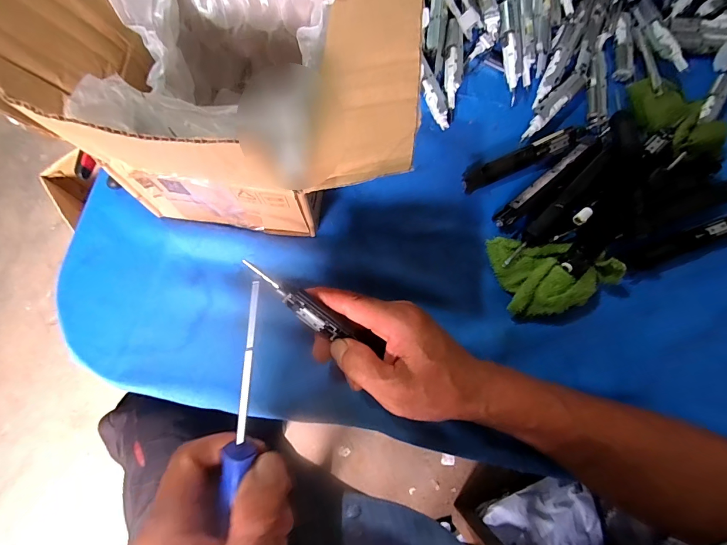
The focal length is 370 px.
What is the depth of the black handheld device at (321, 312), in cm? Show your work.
Edges: (242, 261), (385, 350)
True size: about 13.0 cm
Size in pixels = sqrt((385 - 242)^2 + (350 - 261)^2) = 168 px
Distance = focal length * true size / size in pixels = 370 * 13.0 / 168 = 28.6 cm
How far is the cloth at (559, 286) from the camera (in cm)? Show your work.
Edges: (488, 259), (626, 271)
True size: about 12.6 cm
Size in pixels = sqrt((626 - 488)^2 + (271 - 259)^2) = 139 px
Distance = focal length * true size / size in pixels = 370 * 12.6 / 139 = 33.5 cm
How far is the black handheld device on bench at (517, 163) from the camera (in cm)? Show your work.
Edges: (462, 183), (585, 128)
True size: about 13.5 cm
Size in pixels = sqrt((585 - 462)^2 + (183 - 128)^2) = 135 px
Distance = focal length * true size / size in pixels = 370 * 13.5 / 135 = 37.0 cm
